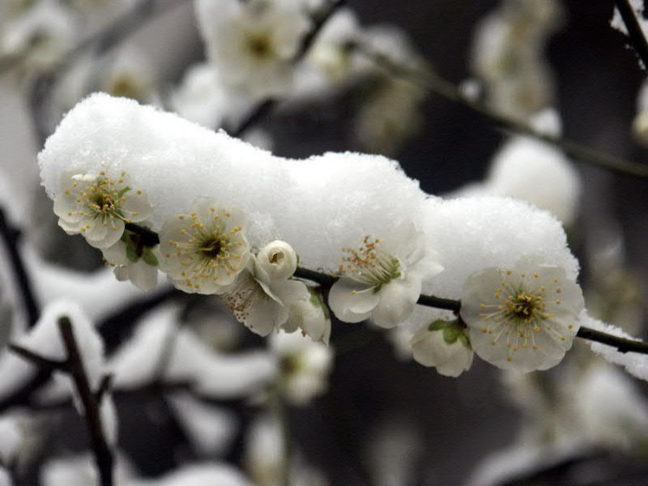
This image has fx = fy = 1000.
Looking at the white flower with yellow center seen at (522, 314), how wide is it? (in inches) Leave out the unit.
0.9
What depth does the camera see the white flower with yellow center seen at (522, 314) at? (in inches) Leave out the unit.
8.3
